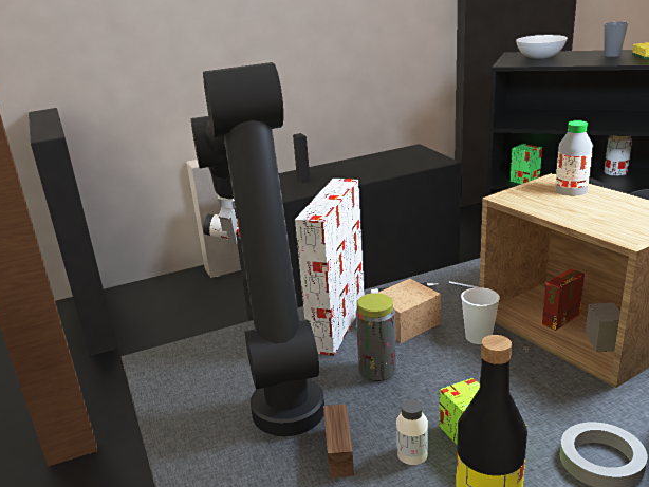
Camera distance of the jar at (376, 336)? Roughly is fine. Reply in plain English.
Around 1.10 metres.
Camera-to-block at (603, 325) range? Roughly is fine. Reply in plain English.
Looks like 1.14 metres.
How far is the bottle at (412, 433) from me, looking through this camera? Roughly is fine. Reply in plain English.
That's 0.93 metres.
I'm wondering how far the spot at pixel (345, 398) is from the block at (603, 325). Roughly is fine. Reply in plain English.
Roughly 0.46 metres.
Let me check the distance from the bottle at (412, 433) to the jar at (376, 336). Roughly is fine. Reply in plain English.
It comes to 0.20 metres.
